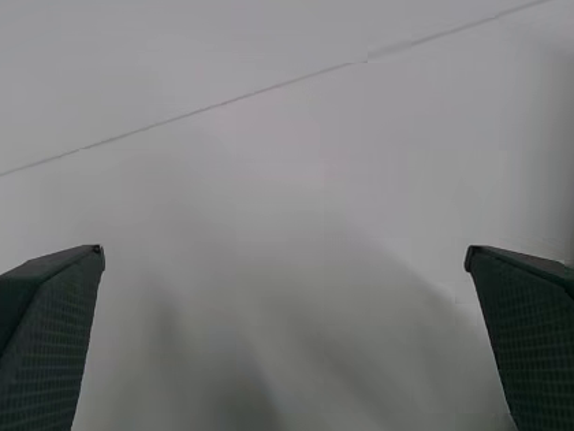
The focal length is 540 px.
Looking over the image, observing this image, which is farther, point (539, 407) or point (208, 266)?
point (208, 266)

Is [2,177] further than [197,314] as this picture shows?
Yes

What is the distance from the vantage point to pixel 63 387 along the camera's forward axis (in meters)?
0.077

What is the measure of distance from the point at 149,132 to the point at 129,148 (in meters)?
0.012

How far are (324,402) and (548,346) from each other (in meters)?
0.068

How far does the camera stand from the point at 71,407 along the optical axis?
3.20 inches

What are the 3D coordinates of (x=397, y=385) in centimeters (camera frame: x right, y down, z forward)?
(2.7, 4.2, 13.7)

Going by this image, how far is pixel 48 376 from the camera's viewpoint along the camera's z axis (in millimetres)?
71

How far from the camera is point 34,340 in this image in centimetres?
6.7

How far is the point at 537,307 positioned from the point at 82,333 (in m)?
0.072

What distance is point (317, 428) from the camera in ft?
0.430

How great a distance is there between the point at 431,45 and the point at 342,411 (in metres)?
0.181

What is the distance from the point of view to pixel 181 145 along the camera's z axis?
213 mm

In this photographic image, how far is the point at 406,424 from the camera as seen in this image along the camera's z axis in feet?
0.426

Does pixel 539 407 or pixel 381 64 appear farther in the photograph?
pixel 381 64

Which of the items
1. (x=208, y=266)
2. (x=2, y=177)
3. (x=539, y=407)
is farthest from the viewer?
(x=2, y=177)

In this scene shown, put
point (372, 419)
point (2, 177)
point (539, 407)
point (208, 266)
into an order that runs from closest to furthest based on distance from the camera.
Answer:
point (539, 407) → point (372, 419) → point (208, 266) → point (2, 177)

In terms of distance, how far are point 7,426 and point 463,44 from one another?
244 mm

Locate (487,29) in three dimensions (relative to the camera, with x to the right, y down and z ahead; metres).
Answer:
(0.092, -0.086, 0.260)

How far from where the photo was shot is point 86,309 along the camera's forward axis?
0.092m

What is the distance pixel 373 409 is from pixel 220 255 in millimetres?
65

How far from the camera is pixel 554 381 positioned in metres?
0.078

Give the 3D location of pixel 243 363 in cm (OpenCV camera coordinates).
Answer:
(-1.2, 3.9, 14.3)
